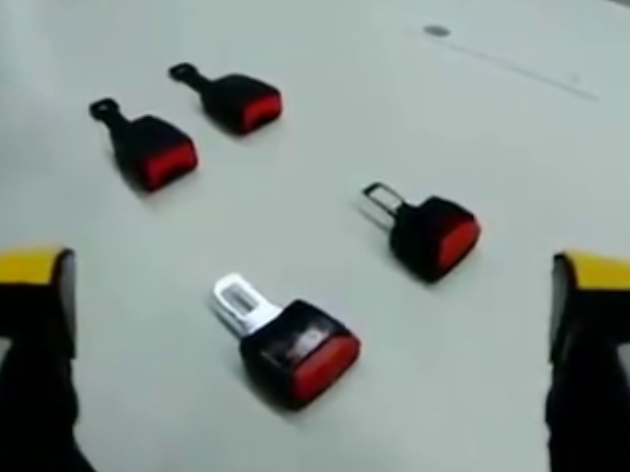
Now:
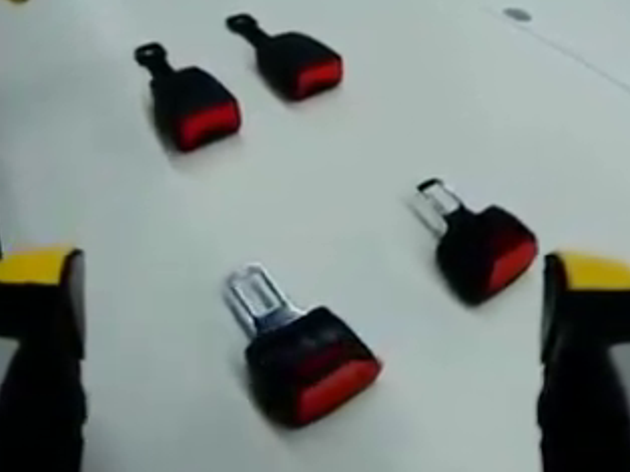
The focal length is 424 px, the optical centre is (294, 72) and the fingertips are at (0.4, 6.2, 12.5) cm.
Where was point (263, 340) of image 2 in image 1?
[252, 337]
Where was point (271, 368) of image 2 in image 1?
[264, 360]
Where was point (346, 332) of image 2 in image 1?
[324, 318]
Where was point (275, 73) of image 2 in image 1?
[222, 112]
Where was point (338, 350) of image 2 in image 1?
[320, 335]
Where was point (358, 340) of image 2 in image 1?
[336, 323]
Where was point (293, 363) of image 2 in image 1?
[283, 352]
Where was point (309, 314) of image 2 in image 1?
[288, 308]
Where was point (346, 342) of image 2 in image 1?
[326, 327]
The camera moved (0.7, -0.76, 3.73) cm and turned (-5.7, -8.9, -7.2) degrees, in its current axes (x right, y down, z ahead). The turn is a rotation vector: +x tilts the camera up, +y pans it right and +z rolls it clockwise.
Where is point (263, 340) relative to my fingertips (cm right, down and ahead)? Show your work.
Match in image 1: (252, 337)
Lens distortion: large, but it has little effect on this depth
Corrected for the turn = (252, 337) rotated by (5.7, 8.9, 7.2) degrees = (290, 277)
Disparity in y = 277 − 340 = -63 px
Pixels from centre = 277 − 72 = 205 px
Depth = (focal length × move down − pixels from centre × move ahead) ÷ disparity = (424 × (-0.76) − 205 × 3.73) ÷ (-63) = (-322.24 − 764.65) ÷ (-63) = -1086.89 ÷ (-63) = 17.3 cm
Right of the camera ≈ -1.5 cm
Down from the camera ≈ 12.8 cm
From the fingertips = (right, down, depth) − fingertips = (-1.5, 12.8, 17.3) − (0.4, 6.2, 12.5) = (-1.9, 6.6, 4.8) cm
Between the fingers? no
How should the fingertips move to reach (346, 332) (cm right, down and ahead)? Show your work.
Match in image 1: (324, 318)
Lens distortion: too large to triangulate
Depth by eye ≈ 16.4 cm
Right of the camera ≈ 2.3 cm
Down from the camera ≈ 11.7 cm
From the fingertips = (right, down, depth) − fingertips = (2.3, 11.7, 16.4) − (0.4, 6.2, 12.5) = (1.9, 5.5, 3.9) cm
Between the fingers? no
